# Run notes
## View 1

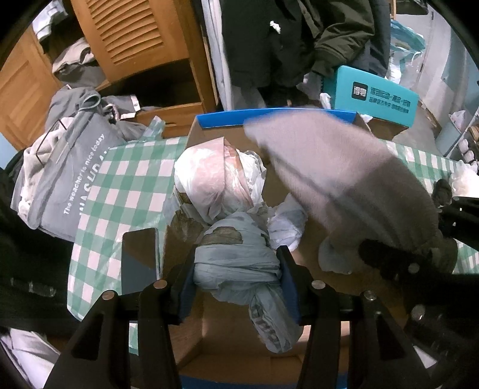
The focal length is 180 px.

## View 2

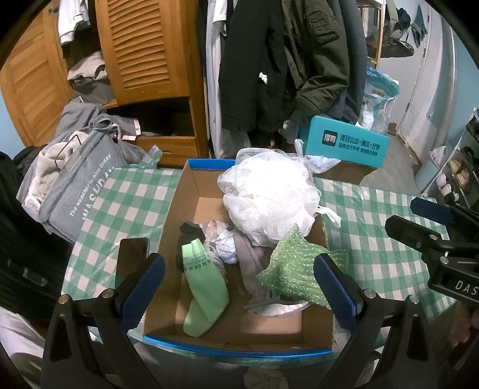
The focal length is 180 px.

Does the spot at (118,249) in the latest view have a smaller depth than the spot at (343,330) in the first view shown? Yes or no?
No
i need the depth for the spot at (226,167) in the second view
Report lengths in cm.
33.6
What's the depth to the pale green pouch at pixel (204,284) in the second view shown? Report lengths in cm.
25.2
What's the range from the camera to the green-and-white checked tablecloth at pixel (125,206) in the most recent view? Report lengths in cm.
39.9
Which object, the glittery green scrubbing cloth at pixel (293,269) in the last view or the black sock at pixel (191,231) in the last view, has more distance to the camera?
black sock
